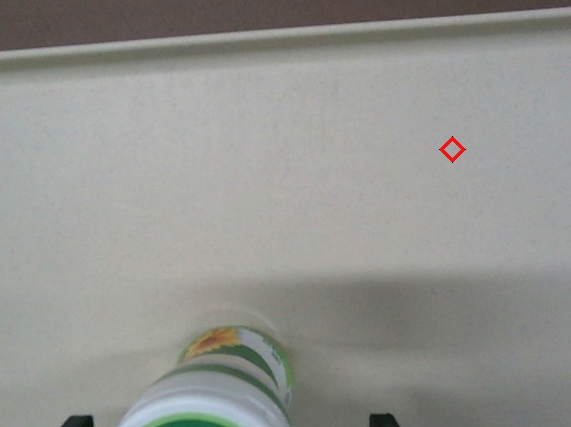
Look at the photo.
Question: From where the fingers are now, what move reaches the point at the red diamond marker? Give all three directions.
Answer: Right by 88 mm, up by 93 mm, forward by 50 mm

